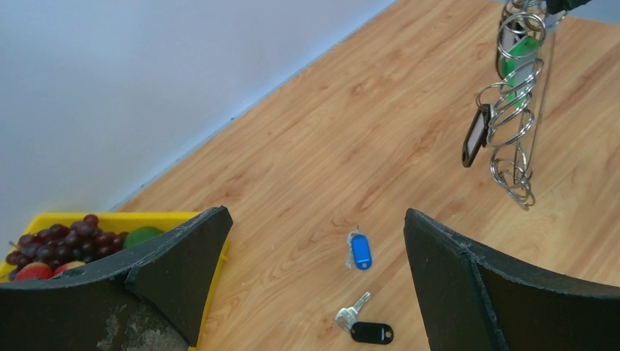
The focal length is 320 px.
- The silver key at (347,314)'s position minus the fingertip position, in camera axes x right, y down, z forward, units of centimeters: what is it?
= (3.9, 14.4, 22.6)
